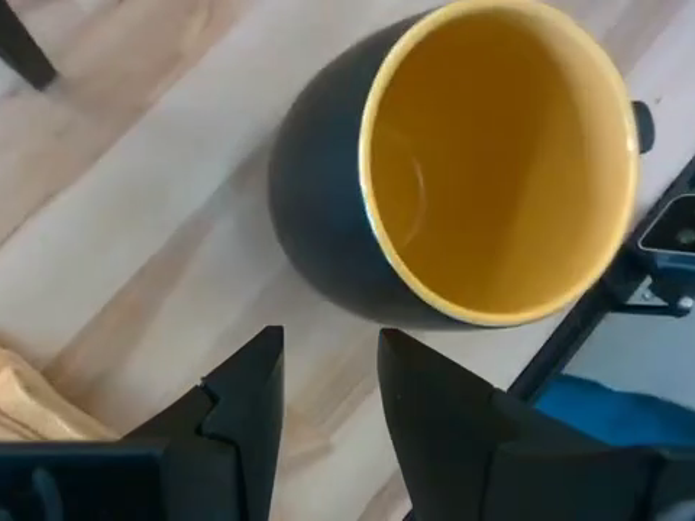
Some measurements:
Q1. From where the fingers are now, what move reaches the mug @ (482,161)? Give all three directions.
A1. right: 0.062 meters; up: 0.033 meters; forward: 0.082 meters

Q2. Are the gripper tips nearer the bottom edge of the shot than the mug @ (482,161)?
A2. yes

